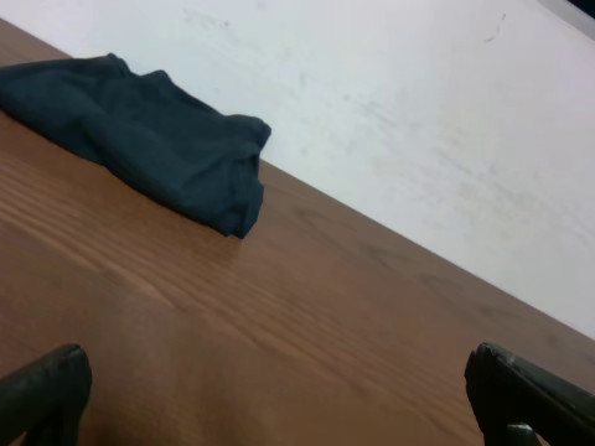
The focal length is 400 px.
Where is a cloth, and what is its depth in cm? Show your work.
Position in the image: (119, 117)
Edges: (16, 64), (262, 187)
Span in pixels = sqrt((262 - 16)^2 + (187 - 64)^2) = 275 px
True span ≈ 28.4 cm
Distance = focal length * true span / span in pixels = 400 * 28.4 / 275 = 41.3 cm
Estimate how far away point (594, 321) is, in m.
0.69
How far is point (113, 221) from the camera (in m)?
0.35
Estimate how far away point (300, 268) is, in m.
0.43
